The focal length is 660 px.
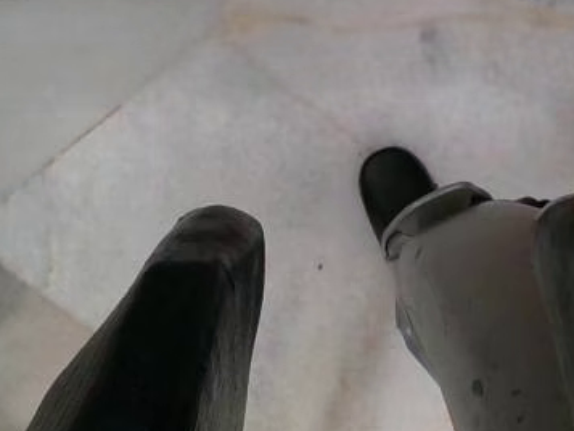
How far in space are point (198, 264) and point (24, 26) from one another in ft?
2.12

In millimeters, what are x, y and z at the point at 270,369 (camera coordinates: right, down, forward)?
(-15, 152, 664)

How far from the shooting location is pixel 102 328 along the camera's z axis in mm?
73

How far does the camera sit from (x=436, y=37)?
60.1 centimetres

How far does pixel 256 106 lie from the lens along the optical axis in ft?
2.06

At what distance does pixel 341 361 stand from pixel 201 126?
0.879ft

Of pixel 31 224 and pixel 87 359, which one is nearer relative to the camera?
pixel 87 359

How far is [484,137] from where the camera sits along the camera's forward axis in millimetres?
609

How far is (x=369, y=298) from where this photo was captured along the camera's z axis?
642 mm

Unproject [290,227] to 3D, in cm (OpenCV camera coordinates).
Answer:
(0.4, 1.1, 64.2)

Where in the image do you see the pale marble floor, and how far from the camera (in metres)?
(77, 50), 0.643 metres

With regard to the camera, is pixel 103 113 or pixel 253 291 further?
pixel 103 113

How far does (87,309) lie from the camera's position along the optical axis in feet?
2.22

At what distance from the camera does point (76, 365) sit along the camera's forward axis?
2.75 inches

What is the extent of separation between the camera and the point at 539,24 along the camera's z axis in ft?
1.93

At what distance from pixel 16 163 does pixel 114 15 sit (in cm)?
17.3

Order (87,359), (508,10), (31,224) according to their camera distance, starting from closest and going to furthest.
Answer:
(87,359)
(508,10)
(31,224)

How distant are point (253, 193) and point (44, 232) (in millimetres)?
210
